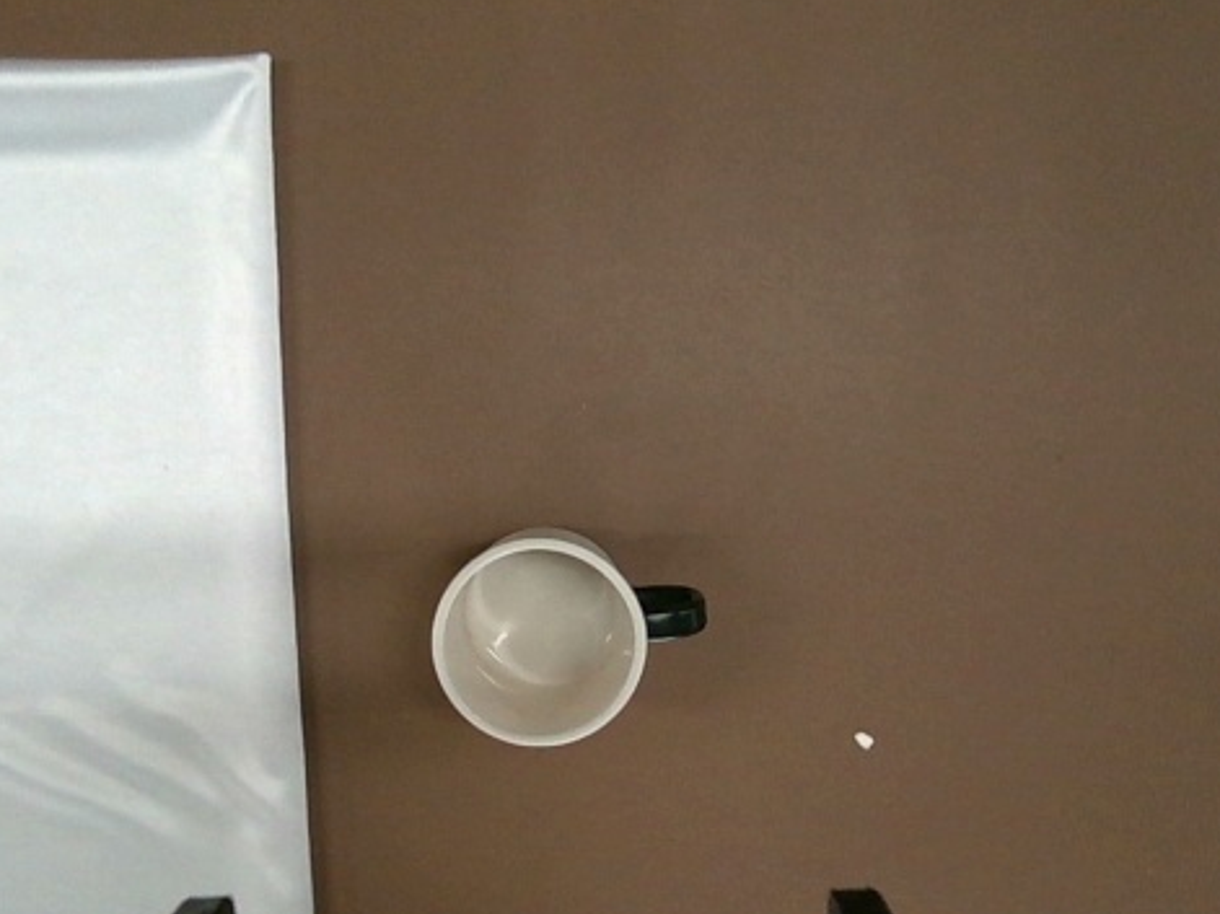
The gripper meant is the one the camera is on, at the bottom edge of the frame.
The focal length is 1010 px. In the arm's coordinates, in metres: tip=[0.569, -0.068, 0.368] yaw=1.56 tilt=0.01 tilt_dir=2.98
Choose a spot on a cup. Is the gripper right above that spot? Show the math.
Cup: pixel (540, 640)
Spot straight below the gripper: (574, 579)
Error right in the image: about -0.019 m
Error up in the image: about -0.032 m
Image right, in the arm's axes = (cos(yaw), sin(yaw)) = (cos(1.56), sin(1.56)) = (0.011, 1.000)
Image up, in the arm's axes = (-sin(yaw), cos(yaw)) = (-1.000, 0.011)
Move = error right * image right + error up * image up = -0.019 * (0.011, 1.000) + (-0.032) * (-1.000, 0.011) = (0.032, -0.019) m
New position = tip + move = (0.569, -0.068) + (0.032, -0.019) = (0.601, -0.087) m
Length of the move = sqrt(0.032^2 + (-0.019)^2) = 0.037 m
Lined up (within 0.02 m)? 0.037 >= 0.02, so no
